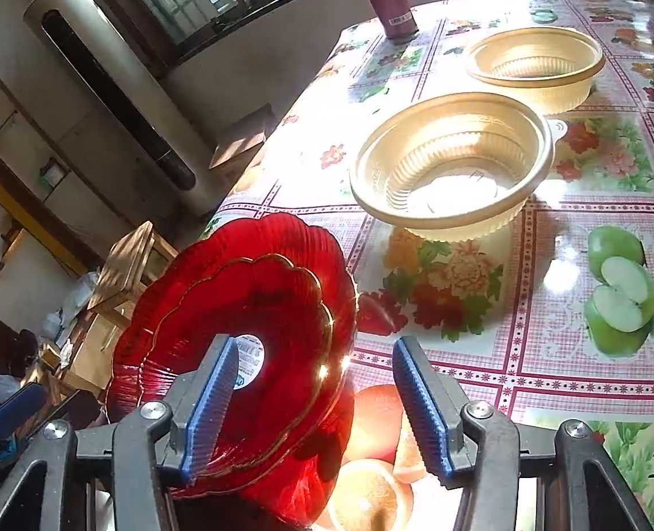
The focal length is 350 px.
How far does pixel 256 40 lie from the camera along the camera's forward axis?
1.336 metres

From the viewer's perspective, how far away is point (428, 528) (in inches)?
4.80

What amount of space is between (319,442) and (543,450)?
0.135 m

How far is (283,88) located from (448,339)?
1.637m

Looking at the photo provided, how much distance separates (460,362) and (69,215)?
195.1 cm

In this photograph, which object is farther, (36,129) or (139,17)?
(139,17)

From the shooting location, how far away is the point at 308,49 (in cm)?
131.8

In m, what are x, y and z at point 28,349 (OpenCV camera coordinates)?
(-1.517, 0.454, 1.277)

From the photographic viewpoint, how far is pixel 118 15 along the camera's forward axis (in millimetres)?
1300

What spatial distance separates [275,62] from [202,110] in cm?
60.3

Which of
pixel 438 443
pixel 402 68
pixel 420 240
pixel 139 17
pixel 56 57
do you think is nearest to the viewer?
pixel 438 443

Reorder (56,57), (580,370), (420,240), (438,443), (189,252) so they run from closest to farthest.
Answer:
(438,443) → (580,370) → (420,240) → (189,252) → (56,57)

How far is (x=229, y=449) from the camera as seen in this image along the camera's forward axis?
187mm

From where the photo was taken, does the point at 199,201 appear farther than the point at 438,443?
Yes

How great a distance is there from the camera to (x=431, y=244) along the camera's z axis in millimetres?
228

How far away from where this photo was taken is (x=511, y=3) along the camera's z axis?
1.388 feet

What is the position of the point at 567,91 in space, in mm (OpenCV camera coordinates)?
(189, -132, 201)

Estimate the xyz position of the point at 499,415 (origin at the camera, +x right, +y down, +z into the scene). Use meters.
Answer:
(0.043, 0.038, 0.075)

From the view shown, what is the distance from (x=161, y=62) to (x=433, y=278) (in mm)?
2039

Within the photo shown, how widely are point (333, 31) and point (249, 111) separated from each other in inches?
27.04

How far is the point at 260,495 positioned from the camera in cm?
16.8

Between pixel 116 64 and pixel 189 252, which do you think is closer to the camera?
pixel 189 252

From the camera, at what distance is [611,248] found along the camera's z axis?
0.157 meters
